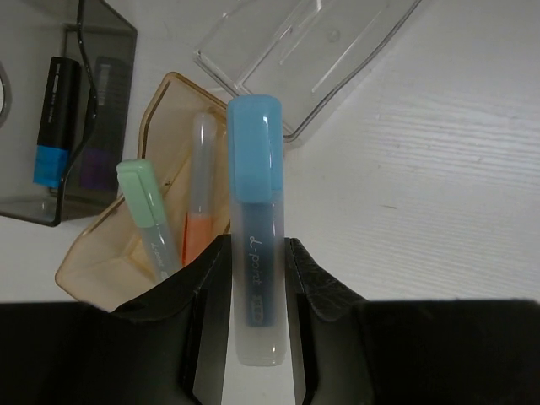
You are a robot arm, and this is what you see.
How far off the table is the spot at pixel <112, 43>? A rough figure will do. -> About 0.03 meters
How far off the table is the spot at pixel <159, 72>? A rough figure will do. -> About 0.00 meters
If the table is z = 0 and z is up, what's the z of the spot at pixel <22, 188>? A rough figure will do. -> About 0.02 meters
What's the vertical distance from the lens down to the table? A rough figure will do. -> About 0.25 meters
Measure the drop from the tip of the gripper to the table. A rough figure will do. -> About 0.11 meters
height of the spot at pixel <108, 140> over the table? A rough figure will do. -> About 0.02 meters
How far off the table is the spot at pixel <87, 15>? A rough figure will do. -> About 0.06 meters
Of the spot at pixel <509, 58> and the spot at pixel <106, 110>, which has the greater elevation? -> The spot at pixel <106, 110>
